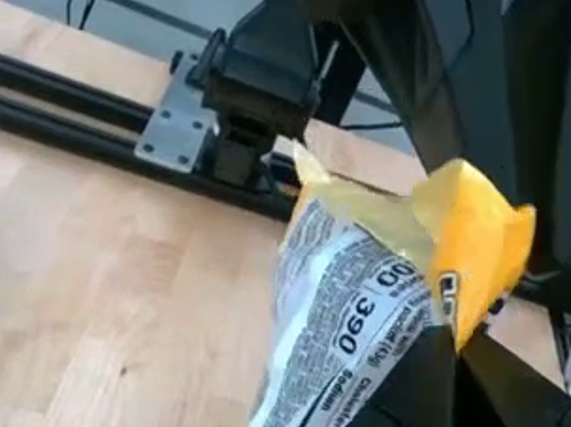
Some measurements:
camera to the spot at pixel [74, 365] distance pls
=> It's 0.428 meters away.
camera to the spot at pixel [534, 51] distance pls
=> It's 0.122 meters away.
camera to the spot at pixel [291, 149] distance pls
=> It's 0.621 meters away.
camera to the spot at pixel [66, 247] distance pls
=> It's 0.493 meters away.
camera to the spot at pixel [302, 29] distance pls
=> It's 0.492 meters away.
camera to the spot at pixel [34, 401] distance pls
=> It's 0.404 meters away.
